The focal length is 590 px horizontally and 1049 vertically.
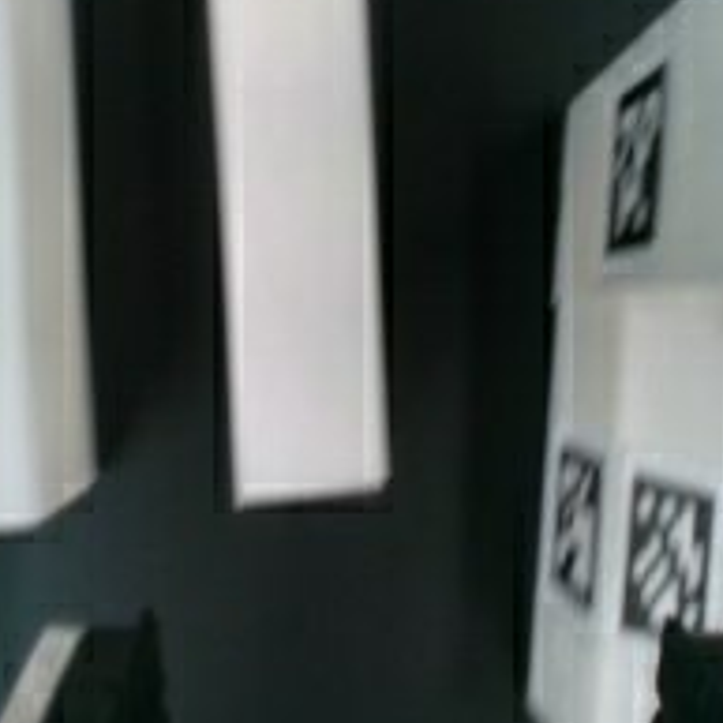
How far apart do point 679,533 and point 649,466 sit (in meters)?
0.01

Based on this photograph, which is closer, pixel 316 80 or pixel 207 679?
pixel 316 80

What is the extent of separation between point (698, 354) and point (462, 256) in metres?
0.06

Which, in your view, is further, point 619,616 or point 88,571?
point 88,571

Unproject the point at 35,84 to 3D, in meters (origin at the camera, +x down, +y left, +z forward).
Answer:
(-0.034, 0.070, 0.129)

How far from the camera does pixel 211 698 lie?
153mm

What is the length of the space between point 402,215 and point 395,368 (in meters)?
0.02

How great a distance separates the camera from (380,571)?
15.5 centimetres

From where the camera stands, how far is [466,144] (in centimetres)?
15.5

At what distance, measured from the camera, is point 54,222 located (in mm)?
135

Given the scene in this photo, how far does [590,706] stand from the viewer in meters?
0.13

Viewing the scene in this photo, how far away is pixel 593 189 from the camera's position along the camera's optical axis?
5.46 inches

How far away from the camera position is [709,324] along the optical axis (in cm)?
12.6

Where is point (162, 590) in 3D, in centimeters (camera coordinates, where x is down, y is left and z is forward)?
(3.3, 5.1, 15.2)

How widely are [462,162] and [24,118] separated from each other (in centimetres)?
10.1

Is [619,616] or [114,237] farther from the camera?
[114,237]

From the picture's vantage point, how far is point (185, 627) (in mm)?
153

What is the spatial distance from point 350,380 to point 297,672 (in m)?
0.06

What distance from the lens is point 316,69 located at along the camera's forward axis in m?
0.12

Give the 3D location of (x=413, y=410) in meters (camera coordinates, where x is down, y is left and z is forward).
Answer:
(0.007, -0.014, 0.155)

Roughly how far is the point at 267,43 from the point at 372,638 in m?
0.09
